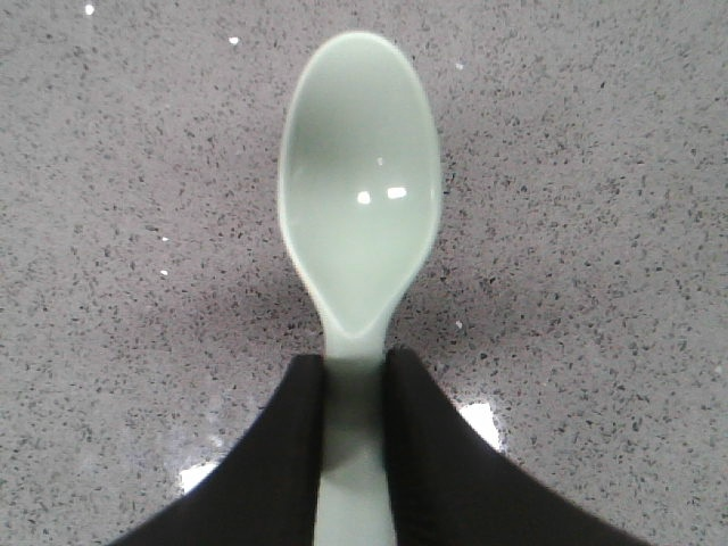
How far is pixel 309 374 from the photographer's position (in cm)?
10.4

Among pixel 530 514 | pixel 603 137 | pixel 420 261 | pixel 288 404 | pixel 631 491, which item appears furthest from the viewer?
pixel 603 137

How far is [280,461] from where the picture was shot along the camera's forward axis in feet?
0.256

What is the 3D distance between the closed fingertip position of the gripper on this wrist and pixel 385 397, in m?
0.012

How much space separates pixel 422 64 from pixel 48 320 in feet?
0.737

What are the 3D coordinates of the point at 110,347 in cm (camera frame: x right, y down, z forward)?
(-11.5, 4.7, 27.3)

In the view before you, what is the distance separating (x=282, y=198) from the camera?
4.80 inches

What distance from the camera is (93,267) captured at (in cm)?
27.8

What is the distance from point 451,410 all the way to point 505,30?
0.251 metres

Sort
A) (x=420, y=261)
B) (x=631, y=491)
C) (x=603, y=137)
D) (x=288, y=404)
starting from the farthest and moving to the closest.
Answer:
(x=603, y=137), (x=631, y=491), (x=420, y=261), (x=288, y=404)

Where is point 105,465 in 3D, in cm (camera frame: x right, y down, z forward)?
(-11.4, 10.1, 26.5)

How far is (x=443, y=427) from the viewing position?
8.7 cm

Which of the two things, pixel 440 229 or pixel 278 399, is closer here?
pixel 278 399

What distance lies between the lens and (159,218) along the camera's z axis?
11.08 inches

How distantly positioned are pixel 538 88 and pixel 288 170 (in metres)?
0.211

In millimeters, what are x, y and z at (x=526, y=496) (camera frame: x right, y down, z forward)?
(21, 30, 69)

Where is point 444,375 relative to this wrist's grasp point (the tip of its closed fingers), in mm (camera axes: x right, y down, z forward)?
(44, 30, 147)

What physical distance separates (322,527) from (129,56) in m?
0.263

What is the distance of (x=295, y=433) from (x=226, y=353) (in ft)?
0.636

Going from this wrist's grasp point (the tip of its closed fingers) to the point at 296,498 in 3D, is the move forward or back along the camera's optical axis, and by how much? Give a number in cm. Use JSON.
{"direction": "back", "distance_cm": 5.0}

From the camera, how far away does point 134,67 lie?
293mm

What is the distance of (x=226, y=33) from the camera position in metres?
0.295

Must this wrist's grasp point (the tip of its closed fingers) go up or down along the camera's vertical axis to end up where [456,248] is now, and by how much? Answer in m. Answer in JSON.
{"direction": "up", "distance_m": 0.030}

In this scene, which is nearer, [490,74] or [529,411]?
[529,411]

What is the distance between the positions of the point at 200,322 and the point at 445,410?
7.91 inches

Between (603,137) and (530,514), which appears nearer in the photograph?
(530,514)

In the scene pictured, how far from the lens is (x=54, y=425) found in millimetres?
268
